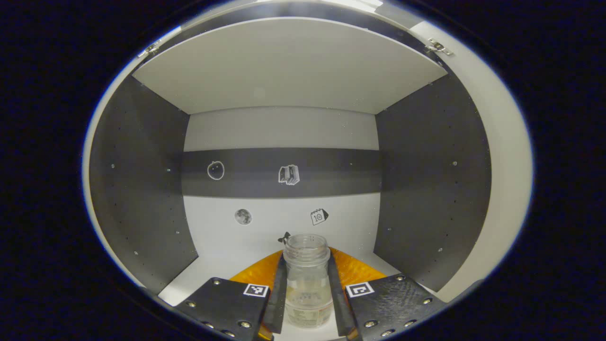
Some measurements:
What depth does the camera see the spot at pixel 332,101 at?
Around 0.308 m.
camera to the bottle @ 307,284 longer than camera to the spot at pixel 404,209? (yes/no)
No.
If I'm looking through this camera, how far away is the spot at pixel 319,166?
Its depth is about 0.342 m.
